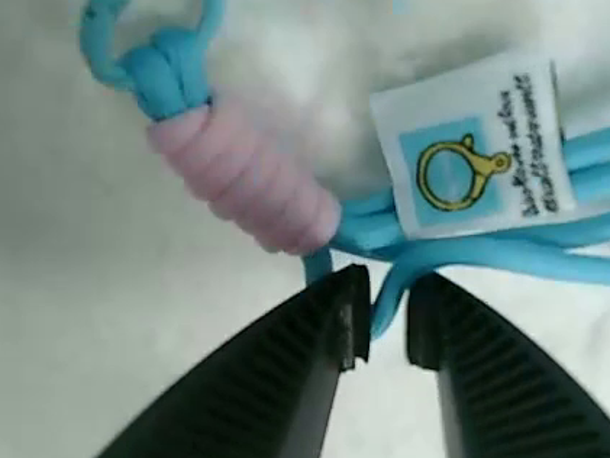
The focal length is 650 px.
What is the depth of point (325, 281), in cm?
13.0
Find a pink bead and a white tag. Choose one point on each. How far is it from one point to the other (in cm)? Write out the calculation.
Pink bead: pixel (241, 190), depth ≈ 13.8 cm
White tag: pixel (473, 150), depth ≈ 14.0 cm
Gap in the image plane ≈ 5.0 cm
Depth gap = 14.0 - 13.8 = 0.2 cm
Straight-line distance = √(gap in the image plane² + depth gap²) = √(5.0² + 0.2²) = 5.0 cm
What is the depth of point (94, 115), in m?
0.148
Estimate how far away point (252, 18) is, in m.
0.133
